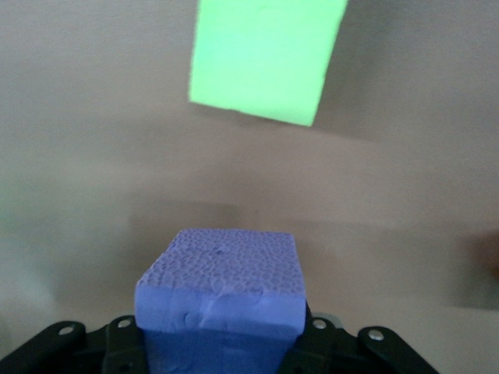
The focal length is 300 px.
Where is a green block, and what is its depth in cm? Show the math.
Position in the image: (267, 56)
Opposite edges: (193, 47), (328, 63)
Size in the image = √((328 − 193)² + (63 − 47)²) = 136 px
Real size ≈ 5.8 cm
Distance from the camera = focal length × real size / size in the image = 300 × 5.8 / 136 = 12.8 cm
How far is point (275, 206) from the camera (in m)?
0.216
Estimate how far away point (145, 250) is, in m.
0.257
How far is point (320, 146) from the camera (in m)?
0.194
